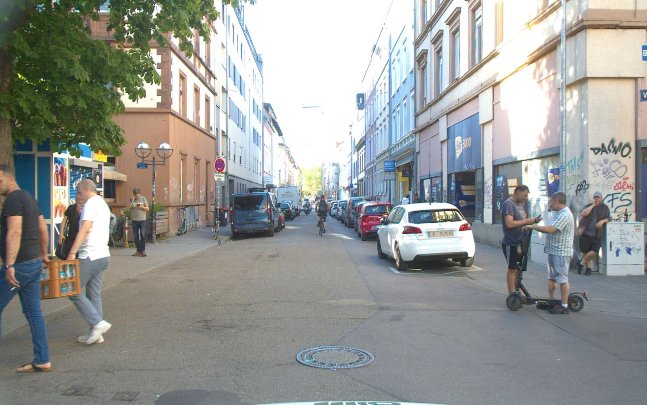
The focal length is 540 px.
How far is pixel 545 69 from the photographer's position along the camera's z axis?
13.6 metres

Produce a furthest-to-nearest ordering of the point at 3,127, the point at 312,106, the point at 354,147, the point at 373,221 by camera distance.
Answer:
the point at 354,147 > the point at 312,106 > the point at 373,221 > the point at 3,127

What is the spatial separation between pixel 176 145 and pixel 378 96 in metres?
28.3

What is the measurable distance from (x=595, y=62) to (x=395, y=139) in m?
27.7

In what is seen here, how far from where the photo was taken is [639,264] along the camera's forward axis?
11.1 meters

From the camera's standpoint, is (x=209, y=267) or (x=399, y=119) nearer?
(x=209, y=267)

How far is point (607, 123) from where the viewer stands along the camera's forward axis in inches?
454

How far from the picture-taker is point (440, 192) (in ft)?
81.2

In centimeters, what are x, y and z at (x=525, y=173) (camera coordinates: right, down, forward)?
(543, -66, 1503)

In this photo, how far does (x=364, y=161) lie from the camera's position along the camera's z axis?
63754mm

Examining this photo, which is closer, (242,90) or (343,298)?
(343,298)

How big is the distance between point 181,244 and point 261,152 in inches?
1738

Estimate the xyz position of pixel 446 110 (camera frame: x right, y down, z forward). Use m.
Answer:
(4.95, -3.57, 22.93)

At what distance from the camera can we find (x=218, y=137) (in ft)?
114

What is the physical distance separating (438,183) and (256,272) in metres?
15.1

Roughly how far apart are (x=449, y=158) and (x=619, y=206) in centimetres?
1142

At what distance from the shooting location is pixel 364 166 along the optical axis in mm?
63994

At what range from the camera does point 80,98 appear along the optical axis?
35.4 feet

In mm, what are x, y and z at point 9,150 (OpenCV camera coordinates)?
(-6352, -924, 10824)

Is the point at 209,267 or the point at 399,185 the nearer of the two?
the point at 209,267

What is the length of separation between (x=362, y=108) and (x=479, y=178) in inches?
2092

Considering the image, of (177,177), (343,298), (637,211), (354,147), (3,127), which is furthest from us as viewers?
(354,147)

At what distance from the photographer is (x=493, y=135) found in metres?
17.5
